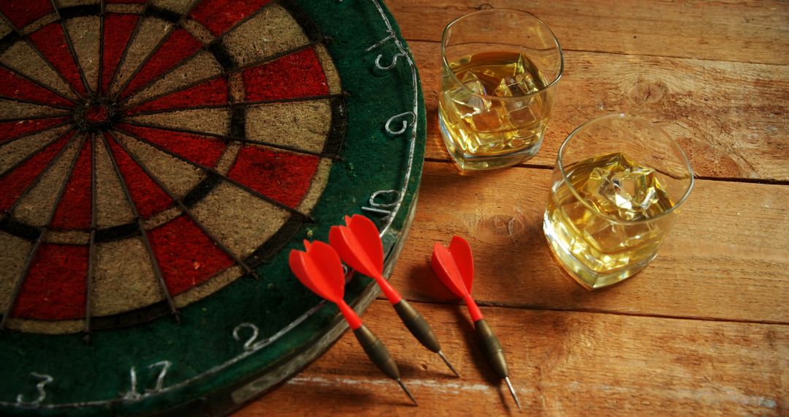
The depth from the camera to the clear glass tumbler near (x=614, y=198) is 72.5 cm.
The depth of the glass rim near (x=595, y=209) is 68.7 cm.
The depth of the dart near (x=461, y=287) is 71.9 cm.
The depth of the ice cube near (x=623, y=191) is 72.7 cm.
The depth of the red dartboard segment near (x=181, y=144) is 75.0 cm.
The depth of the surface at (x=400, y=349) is 71.4 cm.
